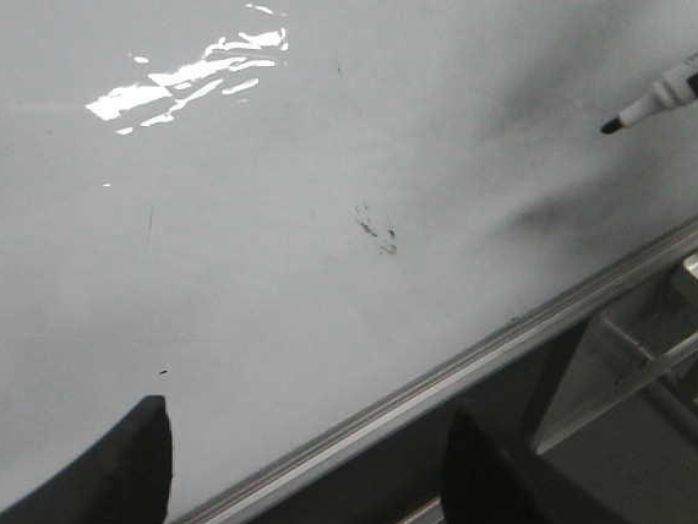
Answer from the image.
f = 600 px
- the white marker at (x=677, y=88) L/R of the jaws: right
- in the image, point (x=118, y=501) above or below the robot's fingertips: below
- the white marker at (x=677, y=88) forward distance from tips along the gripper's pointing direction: 0.125 metres
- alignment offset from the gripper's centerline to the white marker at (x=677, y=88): right: 0.133 metres / up: 0.056 metres
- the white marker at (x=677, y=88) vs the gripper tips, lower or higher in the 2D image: higher
